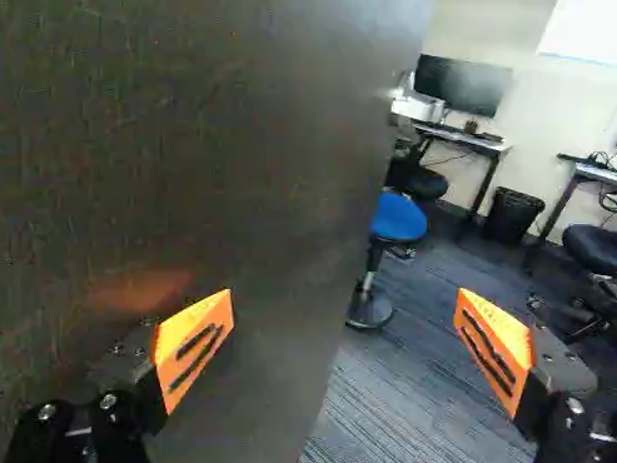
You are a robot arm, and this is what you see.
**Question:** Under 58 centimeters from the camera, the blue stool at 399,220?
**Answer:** no

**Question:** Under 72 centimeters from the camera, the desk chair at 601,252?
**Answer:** no

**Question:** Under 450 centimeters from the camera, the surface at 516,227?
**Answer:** yes

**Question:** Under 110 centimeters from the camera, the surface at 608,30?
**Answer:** no

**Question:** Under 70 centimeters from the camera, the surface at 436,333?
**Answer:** no

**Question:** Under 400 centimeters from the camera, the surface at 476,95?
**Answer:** yes

